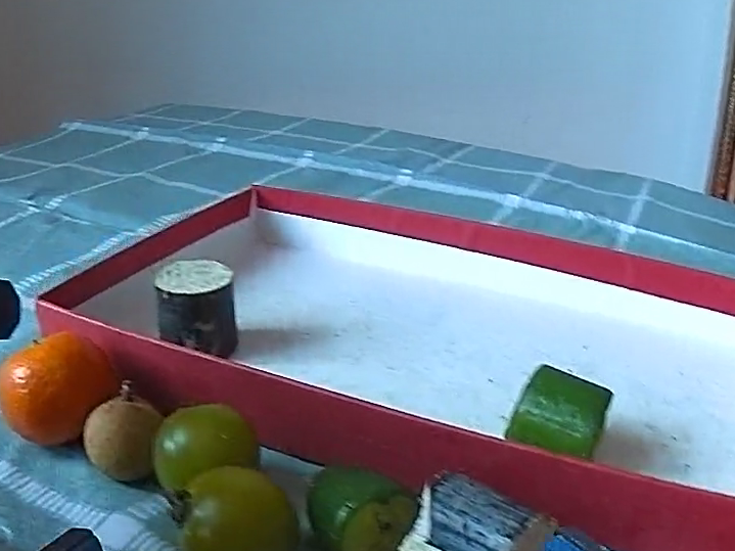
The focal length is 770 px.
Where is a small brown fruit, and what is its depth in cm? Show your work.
Pixel: (119, 433)
Edge pixels: (98, 468), (153, 406)
Size in the image = √((153 - 98)² + (468 - 406)²) = 83 px
Actual size ≈ 2.7 cm
Distance from the camera = focal length × actual size / size in the image = 770 × 2.7 / 83 = 25.0 cm
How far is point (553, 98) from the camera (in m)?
0.851
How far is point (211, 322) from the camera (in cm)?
30.4
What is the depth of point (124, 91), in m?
0.992
